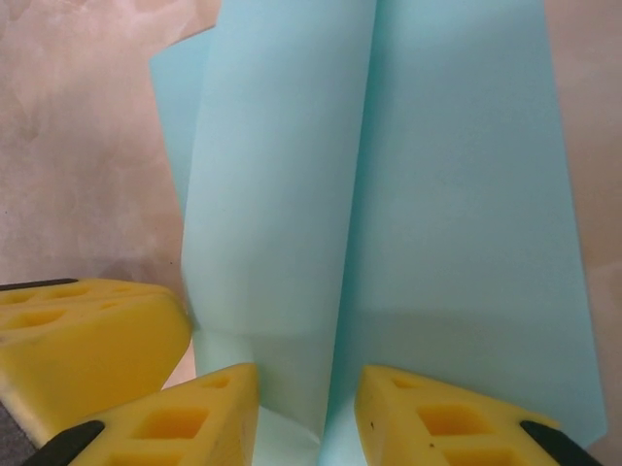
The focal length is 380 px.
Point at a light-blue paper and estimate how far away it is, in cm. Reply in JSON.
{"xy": [420, 102], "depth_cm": 7.5}
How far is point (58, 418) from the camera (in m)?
0.067
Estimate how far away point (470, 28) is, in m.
0.069
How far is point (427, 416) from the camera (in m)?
0.070
